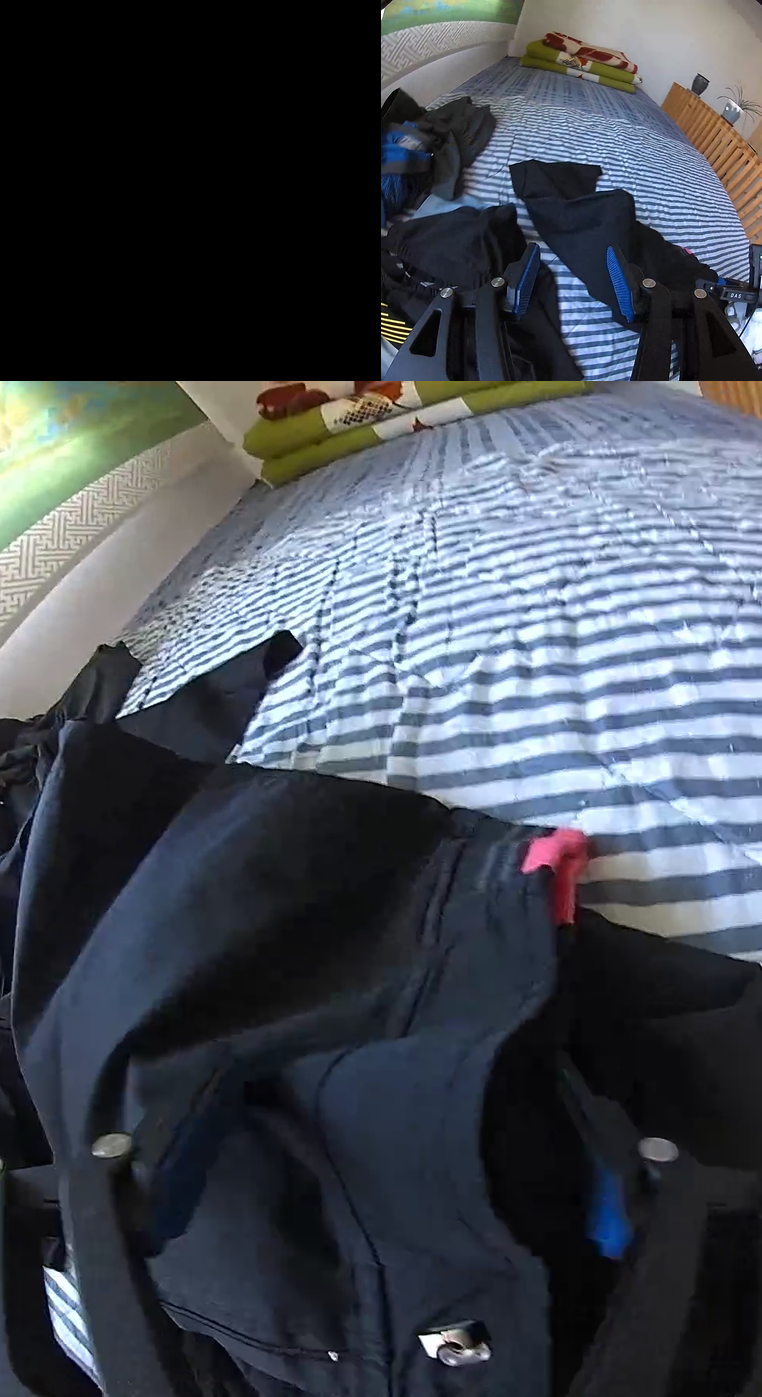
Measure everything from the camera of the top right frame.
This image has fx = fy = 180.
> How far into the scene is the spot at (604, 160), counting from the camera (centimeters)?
Approximately 49.7 cm.
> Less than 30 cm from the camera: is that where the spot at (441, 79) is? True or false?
false
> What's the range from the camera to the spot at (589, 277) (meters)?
It's roughly 0.254 m from the lens.
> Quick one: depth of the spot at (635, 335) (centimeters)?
About 22.0 cm from the camera.
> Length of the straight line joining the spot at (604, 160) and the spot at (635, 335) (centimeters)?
approx 43.2 cm
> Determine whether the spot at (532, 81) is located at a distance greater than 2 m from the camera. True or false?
false
